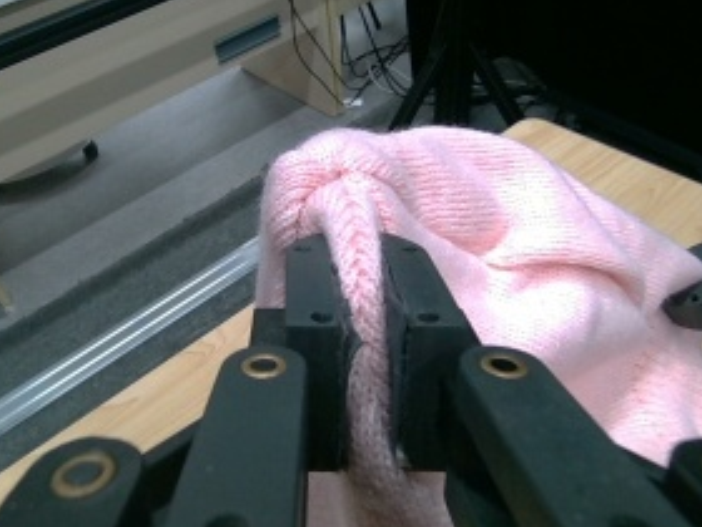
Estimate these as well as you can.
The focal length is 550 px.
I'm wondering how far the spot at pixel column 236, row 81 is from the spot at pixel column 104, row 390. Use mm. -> 1289 mm.
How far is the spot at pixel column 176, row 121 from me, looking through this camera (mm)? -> 1847 mm.
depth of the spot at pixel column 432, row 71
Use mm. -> 1516 mm.
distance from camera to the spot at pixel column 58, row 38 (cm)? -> 80.8 cm.
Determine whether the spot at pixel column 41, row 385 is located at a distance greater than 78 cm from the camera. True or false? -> True.
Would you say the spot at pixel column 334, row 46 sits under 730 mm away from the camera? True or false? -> False.
